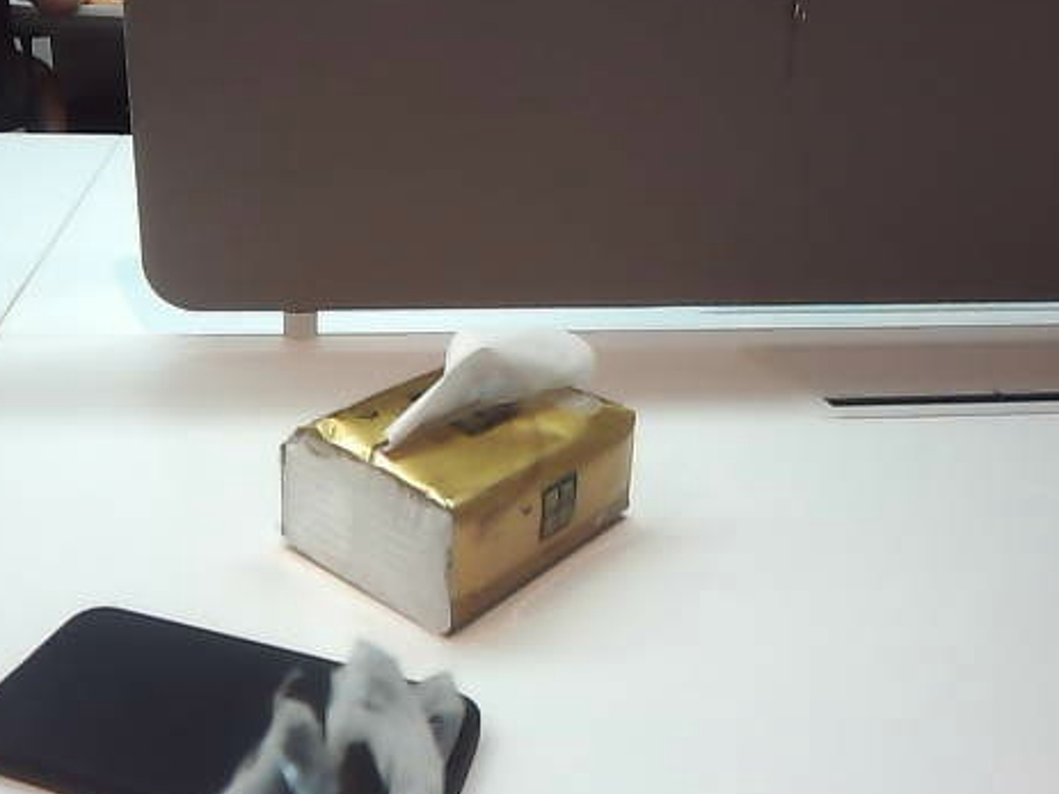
Question: How long is the gold tissue box at [444, 522] please?
Answer: 154 millimetres

Question: What width must the gripper clear to close on the gold tissue box at [444, 522]?
Answer: 93 millimetres

Question: Please compute the straight-line distance between the black phone at [136, 712] and the gold tissue box at [444, 522].
Answer: 126 millimetres

